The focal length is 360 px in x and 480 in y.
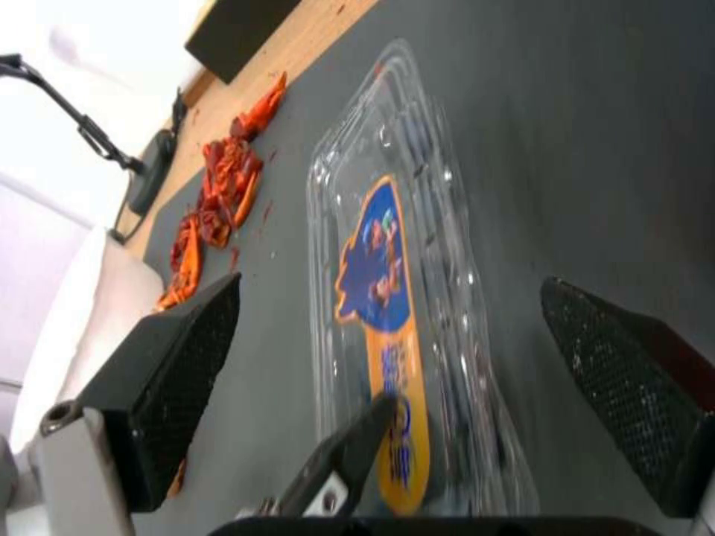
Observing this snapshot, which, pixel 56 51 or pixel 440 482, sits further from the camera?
pixel 56 51

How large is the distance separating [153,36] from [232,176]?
0.399m

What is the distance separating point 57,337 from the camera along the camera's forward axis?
53.0 cm

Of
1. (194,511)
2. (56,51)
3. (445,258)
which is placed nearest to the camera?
(445,258)

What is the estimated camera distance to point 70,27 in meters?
0.698

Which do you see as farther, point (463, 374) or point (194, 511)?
point (194, 511)

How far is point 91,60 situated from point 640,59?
3.087 ft

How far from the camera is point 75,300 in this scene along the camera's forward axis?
0.548 m

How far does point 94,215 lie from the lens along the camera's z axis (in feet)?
3.749

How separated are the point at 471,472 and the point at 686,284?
10.9cm

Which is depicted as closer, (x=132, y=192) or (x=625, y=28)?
(x=625, y=28)

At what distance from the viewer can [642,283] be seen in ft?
0.508

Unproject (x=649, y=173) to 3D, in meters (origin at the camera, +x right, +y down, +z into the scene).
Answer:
(0.134, -0.034, 0.166)

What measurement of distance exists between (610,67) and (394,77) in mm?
168

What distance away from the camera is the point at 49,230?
44.31 inches

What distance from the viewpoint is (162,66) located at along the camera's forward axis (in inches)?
27.93

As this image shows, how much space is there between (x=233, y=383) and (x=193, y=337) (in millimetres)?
274

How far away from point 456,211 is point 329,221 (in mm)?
122

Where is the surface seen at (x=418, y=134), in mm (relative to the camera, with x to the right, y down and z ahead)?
(44, -78, 273)

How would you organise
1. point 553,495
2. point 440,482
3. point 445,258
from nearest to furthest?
point 553,495
point 440,482
point 445,258

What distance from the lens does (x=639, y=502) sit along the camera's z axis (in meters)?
0.136

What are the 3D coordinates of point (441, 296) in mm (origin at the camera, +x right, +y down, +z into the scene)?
(48, 11, 212)

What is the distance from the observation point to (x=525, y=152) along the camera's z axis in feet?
0.696
